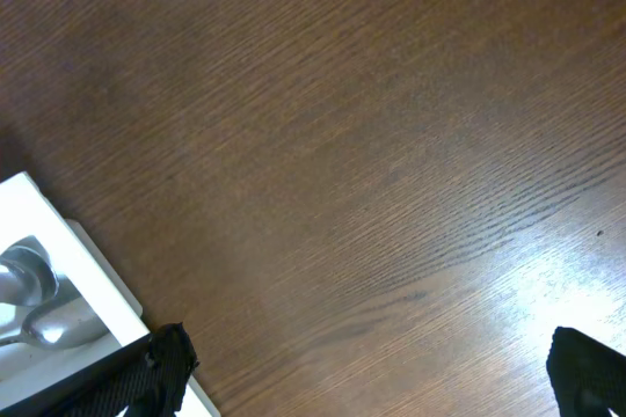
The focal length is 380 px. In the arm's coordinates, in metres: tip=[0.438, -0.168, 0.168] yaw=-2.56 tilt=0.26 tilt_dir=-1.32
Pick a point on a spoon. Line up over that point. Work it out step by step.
Spoon: pixel (62, 324)
Spot straight below the gripper: (346, 212)
Error right in the image ≈ -0.190 m
Error up in the image ≈ -0.072 m
Image right, in the arm's axes = (cos(yaw), sin(yaw)) = (cos(-2.56), sin(-2.56)) = (-0.836, -0.549)
Image up, in the arm's axes = (-sin(yaw), cos(yaw)) = (0.549, -0.836)
Move = error right · image right + error up · image up = -0.190 · (-0.836, -0.549) + (-0.072) · (0.549, -0.836) = (0.119, 0.165) m
Target = tip + move = (0.438, -0.168) + (0.119, 0.165) = (0.557, -0.003) m
Length of the move = √(0.119² + 0.165²) = 0.203 m
Lined up before the move (within 0.02 m)? 0.203 ≥ 0.02, so no
